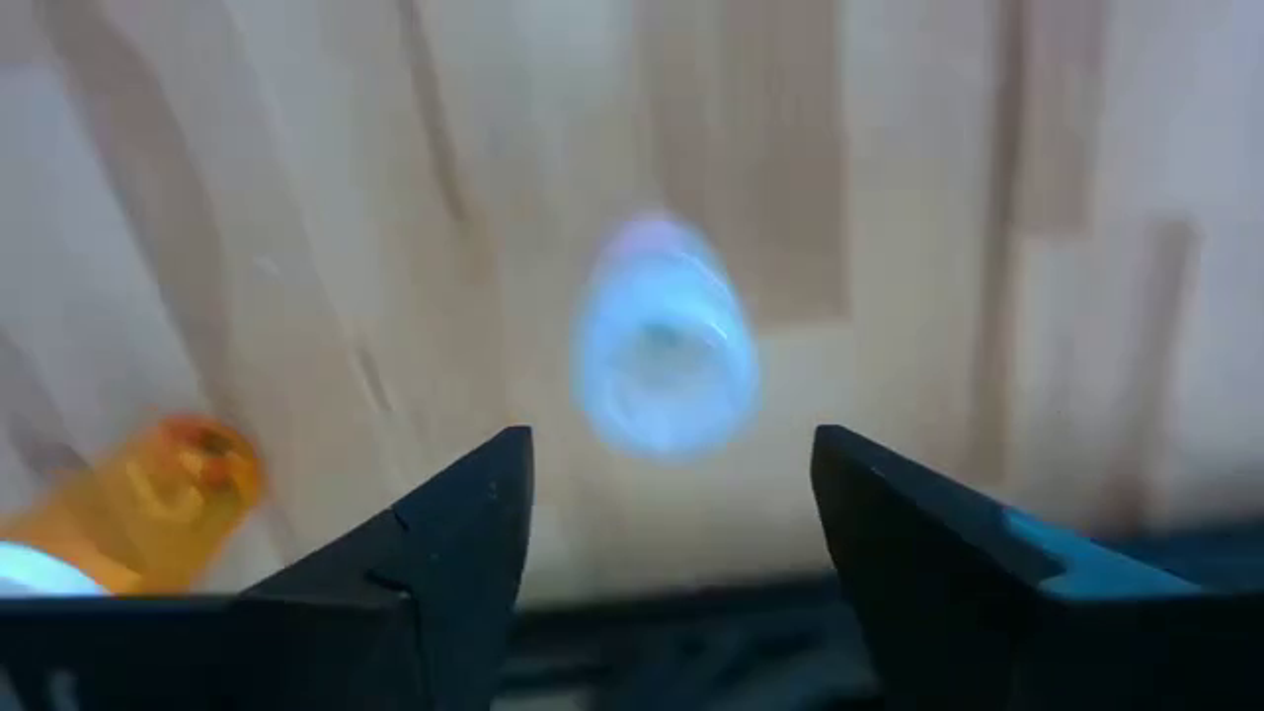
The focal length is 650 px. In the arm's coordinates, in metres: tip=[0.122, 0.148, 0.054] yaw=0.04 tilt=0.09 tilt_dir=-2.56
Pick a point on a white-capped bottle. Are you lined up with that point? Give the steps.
White-capped bottle: pixel (666, 356)
Where the gripper would land: (694, 444)
Error right in the picture ~ -0.005 m
Error up in the picture ~ 0.017 m
Picture right, in the arm's axes = (cos(yaw), sin(yaw)) = (cos(0.04), sin(0.04)) = (0.999, 0.040)
Picture up, in the arm's axes = (-sin(yaw), cos(yaw)) = (-0.040, 0.999)
Move = error right * picture right + error up * picture up = -0.005 * (0.999, 0.040) + 0.017 * (-0.040, 0.999) = (-0.006, 0.017) m
Goal = tip + move = (0.122, 0.148) + (-0.006, 0.017) = (0.116, 0.165) m
Length of the move = sqrt((-0.006)**2 + 0.017**2) = 0.018 m
Lined up (within 0.02 m)? 0.018 < 0.02, so yes
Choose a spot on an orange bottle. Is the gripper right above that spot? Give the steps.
Orange bottle: pixel (168, 496)
Where the gripper would land: (694, 444)
Error right in the picture ~ -0.132 m
Error up in the picture ~ -0.037 m
Picture right, in the arm's axes = (cos(yaw), sin(yaw)) = (cos(0.04), sin(0.04)) = (0.999, 0.040)
Picture up, in the arm's axes = (-sin(yaw), cos(yaw)) = (-0.040, 0.999)
Move = error right * picture right + error up * picture up = -0.132 * (0.999, 0.040) + (-0.037) * (-0.040, 0.999) = (-0.130, -0.042) m
Goal = tip + move = (0.122, 0.148) + (-0.130, -0.042) = (-0.008, 0.106) m
Length of the move = sqrt((-0.130)**2 + (-0.042)**2) = 0.137 m
Lined up (within 0.02 m)? 0.137 >= 0.02, so no
